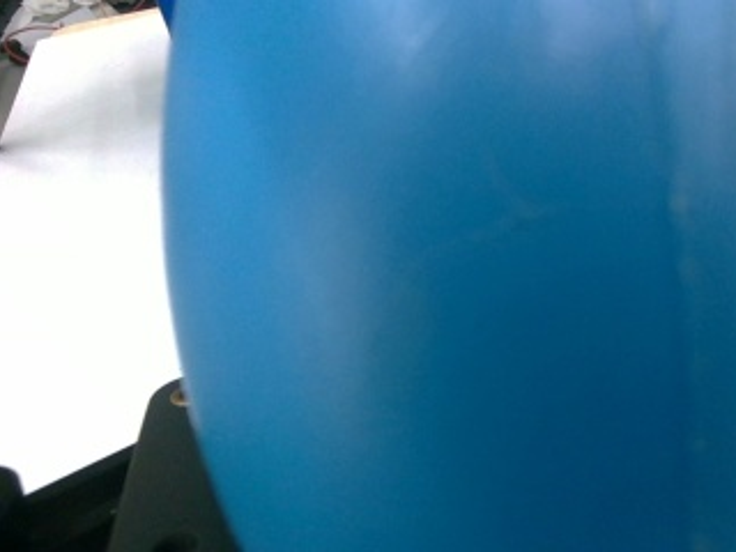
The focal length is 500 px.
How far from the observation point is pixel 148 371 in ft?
0.714

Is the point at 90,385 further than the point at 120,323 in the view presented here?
No

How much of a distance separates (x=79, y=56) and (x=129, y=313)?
33.9cm

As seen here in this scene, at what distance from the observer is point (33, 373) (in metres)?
0.225

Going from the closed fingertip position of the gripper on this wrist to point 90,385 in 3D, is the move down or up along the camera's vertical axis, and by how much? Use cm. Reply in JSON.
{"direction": "down", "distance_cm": 3.9}

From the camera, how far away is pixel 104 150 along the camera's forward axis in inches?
13.52

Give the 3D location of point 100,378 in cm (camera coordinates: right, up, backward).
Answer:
(-11.2, -4.3, -21.8)

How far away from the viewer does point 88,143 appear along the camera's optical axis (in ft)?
1.156

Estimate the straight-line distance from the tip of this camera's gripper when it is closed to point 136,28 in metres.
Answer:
0.513

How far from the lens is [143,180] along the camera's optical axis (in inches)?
12.35

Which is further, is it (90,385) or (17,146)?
(17,146)

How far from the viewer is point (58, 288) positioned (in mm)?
259

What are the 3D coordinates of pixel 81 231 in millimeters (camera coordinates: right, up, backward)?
(-157, 25, -288)

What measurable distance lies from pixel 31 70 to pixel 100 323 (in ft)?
1.103

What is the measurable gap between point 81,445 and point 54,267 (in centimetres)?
11.2

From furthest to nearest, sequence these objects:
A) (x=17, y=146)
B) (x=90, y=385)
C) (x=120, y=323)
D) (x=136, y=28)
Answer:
(x=136, y=28), (x=17, y=146), (x=120, y=323), (x=90, y=385)

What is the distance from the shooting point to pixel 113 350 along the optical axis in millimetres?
228

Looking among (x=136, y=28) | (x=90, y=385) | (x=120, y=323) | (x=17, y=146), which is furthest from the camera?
(x=136, y=28)

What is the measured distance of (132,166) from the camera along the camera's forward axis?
0.326 meters

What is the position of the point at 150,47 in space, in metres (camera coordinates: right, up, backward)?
(-0.192, 0.203, -0.458)

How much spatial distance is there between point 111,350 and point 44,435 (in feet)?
0.132

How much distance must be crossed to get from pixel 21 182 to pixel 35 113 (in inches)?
3.76

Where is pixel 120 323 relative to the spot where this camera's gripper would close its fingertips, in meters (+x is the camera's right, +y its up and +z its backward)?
(-0.131, -0.015, -0.127)

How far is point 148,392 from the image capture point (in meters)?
0.211

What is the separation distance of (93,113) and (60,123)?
0.022 metres
